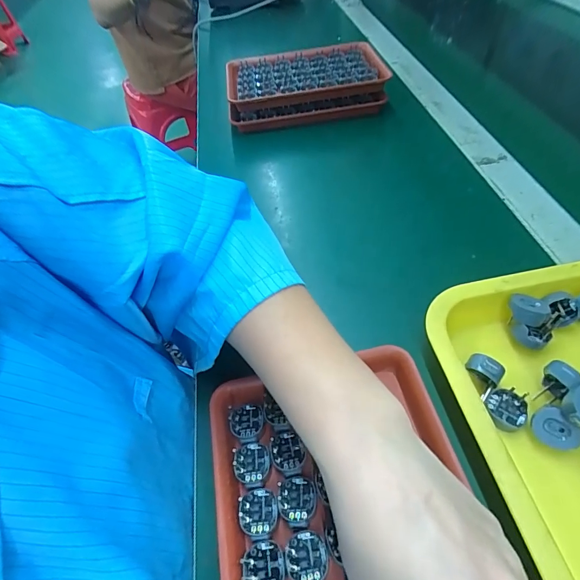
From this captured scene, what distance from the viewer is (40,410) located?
168 millimetres

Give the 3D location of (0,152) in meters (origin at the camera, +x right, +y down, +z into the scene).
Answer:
(-0.133, -0.064, 0.173)

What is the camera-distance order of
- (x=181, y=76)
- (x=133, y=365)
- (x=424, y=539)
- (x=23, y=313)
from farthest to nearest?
(x=181, y=76)
(x=133, y=365)
(x=23, y=313)
(x=424, y=539)

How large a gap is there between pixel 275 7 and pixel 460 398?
1143 millimetres

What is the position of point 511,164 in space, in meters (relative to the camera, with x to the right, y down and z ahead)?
(0.277, -0.157, 0.470)

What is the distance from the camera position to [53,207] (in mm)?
177

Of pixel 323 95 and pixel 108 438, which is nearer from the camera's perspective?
pixel 108 438

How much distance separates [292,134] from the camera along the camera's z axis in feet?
1.935

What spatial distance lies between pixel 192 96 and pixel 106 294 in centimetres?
140.3

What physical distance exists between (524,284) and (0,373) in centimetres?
35.0

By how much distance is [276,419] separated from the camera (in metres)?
0.280

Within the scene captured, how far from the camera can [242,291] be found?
8.31 inches

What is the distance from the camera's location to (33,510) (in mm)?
150

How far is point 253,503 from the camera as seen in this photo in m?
0.248

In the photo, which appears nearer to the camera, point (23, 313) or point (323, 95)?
point (23, 313)

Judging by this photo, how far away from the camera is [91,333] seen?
21.2 centimetres

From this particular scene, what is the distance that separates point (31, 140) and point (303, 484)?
10.17 inches

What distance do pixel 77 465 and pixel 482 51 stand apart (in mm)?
1226

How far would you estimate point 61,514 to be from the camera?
6.16 inches

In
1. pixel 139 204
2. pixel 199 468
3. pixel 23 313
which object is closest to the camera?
pixel 23 313

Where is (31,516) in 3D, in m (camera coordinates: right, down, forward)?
(-0.103, 0.090, 0.149)

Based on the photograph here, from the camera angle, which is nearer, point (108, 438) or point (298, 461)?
point (108, 438)
